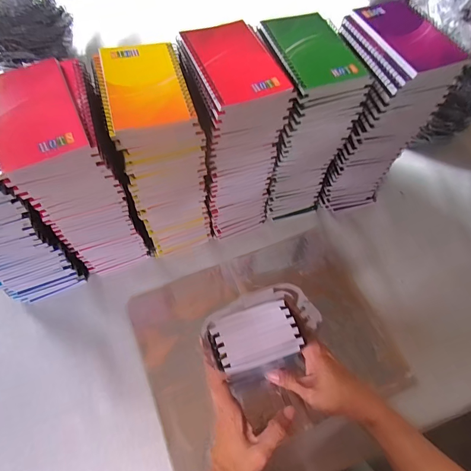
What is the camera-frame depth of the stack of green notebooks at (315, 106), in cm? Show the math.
Opposite edges: (302, 14), (311, 210)
Actual size parallel to the image plane ≈ 28.8 cm
Size in pixels = √((311 - 302)² + (210 - 14)²) = 196 px
Focal length ≈ 350 px
Depth = focal length · actual size / size in pixels = 350 · 28.8 / 196 = 51.4 cm
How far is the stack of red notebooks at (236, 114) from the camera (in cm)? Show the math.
Opposite edges: (226, 23), (265, 220)
Actual size parallel to the image plane ≈ 28.2 cm
Size in pixels = √((265 - 226)² + (220 - 23)²) = 201 px
Depth = focal length · actual size / size in pixels = 350 · 28.2 / 201 = 49.1 cm
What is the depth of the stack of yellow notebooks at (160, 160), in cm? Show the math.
Opposite edges: (126, 46), (194, 244)
Actual size parallel to the image plane ≈ 28.6 cm
Size in pixels = √((194 - 126)² + (244 - 46)²) = 209 px
Depth = focal length · actual size / size in pixels = 350 · 28.6 / 209 = 47.9 cm
